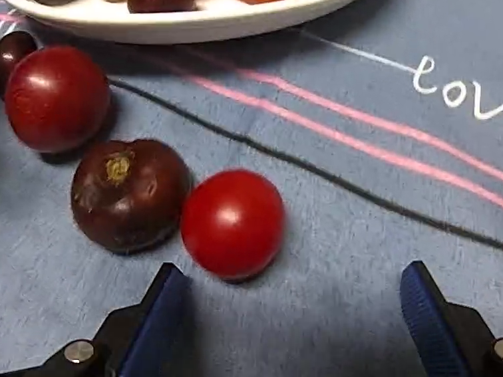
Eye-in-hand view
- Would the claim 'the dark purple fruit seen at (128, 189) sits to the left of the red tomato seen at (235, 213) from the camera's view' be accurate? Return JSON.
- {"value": "yes"}
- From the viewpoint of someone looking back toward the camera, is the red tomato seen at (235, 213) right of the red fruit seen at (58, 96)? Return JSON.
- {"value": "no"}
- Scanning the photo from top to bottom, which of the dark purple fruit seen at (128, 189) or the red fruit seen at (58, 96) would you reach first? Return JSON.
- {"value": "the red fruit"}
